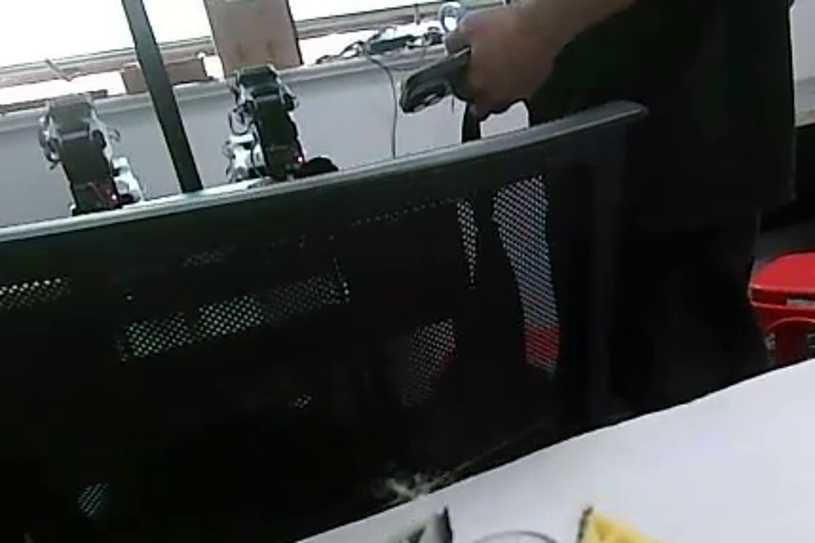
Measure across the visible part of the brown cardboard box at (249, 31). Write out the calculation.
True size: about 19.5 cm
Opposite edges: (214, 39), (292, 23)
Size in pixels = sqrt((292 - 214)^2 + (39 - 23)^2) = 80 px
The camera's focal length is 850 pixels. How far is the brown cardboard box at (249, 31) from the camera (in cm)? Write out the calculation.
Distance = focal length * true size / size in pixels = 850 * 19.5 / 80 = 207.2 cm
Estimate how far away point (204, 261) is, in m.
0.552
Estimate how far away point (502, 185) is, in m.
0.606
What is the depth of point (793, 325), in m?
1.916
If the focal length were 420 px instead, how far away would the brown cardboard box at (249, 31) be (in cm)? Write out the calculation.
Distance = focal length * true size / size in pixels = 420 * 19.5 / 80 = 102.4 cm
